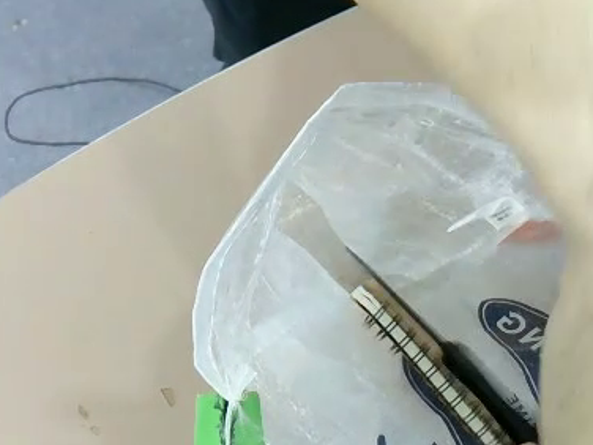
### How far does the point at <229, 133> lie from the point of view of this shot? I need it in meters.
Looks like 0.417 m.

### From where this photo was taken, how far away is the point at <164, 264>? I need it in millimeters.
Roughly 382 mm from the viewpoint.

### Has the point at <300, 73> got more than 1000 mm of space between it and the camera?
No.

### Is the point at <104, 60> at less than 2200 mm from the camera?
Yes.

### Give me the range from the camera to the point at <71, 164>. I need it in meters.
Looks like 0.401 m.

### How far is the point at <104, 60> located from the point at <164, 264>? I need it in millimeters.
~1266 mm

